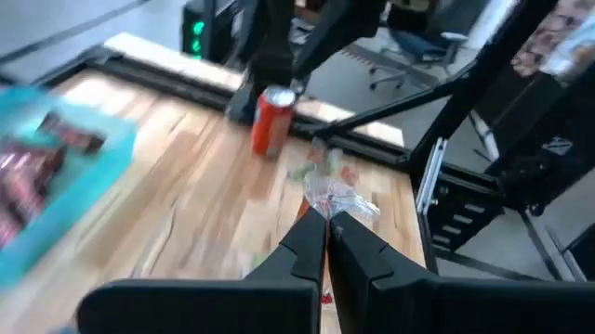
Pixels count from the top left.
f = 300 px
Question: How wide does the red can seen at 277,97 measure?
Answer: Probably around 6.2 centimeters.

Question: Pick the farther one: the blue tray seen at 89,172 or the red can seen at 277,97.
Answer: I'd go with the red can.

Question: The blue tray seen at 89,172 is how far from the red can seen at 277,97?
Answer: Around 29.6 centimeters.

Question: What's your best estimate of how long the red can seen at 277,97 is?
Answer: I'd say 13.1 centimeters.

